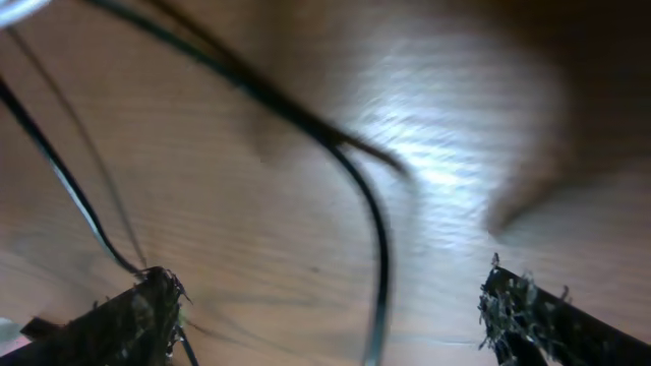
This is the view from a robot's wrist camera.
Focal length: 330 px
Q: Is the surface at 385,262 nearer the camera than the surface at 527,140, or is it the reverse?
(a) the surface at 385,262
(b) the surface at 527,140
A: (b)
Q: How much is the distance from the surface at 412,34 to the surface at 427,288?
(a) 9 cm
(b) 5 cm
A: (a)
Q: How far is the surface at 385,262 to the surface at 84,250?
(a) 48 cm
(b) 22 cm
A: (b)
Q: What is the distance between the camera and the surface at 412,34?
(a) 4 cm
(b) 3 cm
(c) 5 cm
(d) 8 cm
A: (d)
